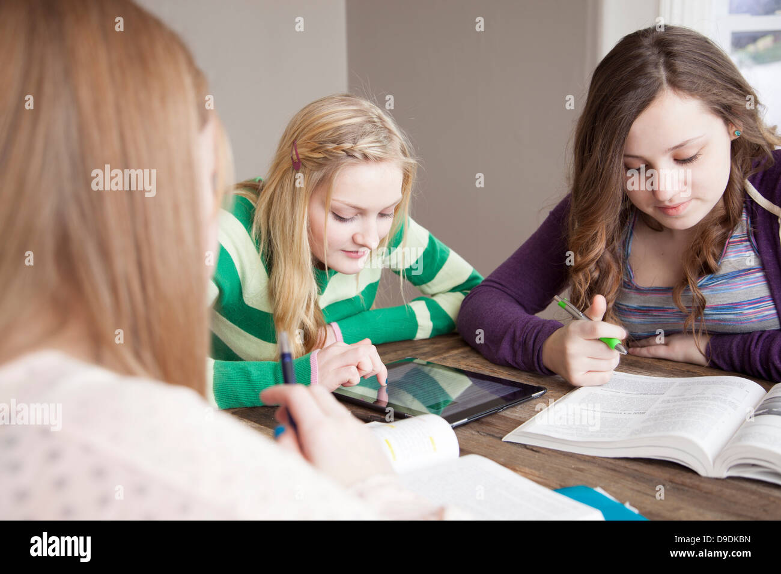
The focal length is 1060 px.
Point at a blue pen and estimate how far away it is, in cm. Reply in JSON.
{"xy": [286, 369], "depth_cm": 88.0}
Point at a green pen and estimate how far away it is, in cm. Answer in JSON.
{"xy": [581, 316], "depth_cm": 121.3}
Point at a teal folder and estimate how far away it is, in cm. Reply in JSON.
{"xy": [601, 503], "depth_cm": 85.1}
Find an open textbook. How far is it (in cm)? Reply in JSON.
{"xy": [468, 475], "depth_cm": 88.9}
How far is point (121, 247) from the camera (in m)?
0.686
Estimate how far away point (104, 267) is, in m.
0.680
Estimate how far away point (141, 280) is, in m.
0.697
